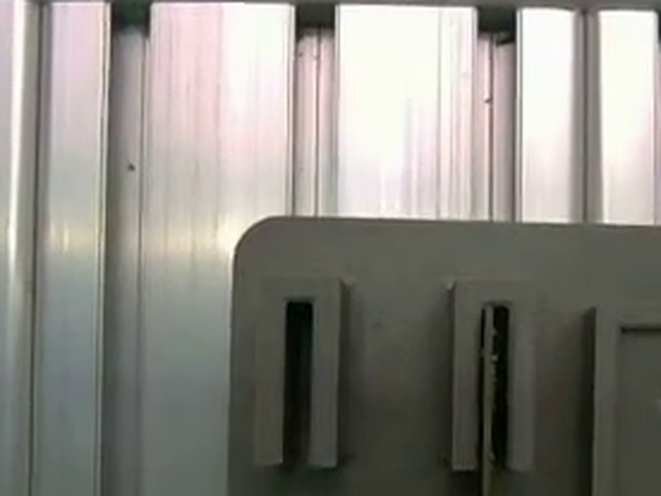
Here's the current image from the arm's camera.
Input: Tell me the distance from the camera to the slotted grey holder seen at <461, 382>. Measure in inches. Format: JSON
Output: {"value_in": 7.1}
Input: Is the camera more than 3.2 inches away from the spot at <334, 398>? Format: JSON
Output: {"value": true}
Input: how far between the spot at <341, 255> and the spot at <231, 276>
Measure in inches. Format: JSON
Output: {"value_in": 1.0}
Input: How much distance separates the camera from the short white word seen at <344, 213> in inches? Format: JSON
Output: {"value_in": null}
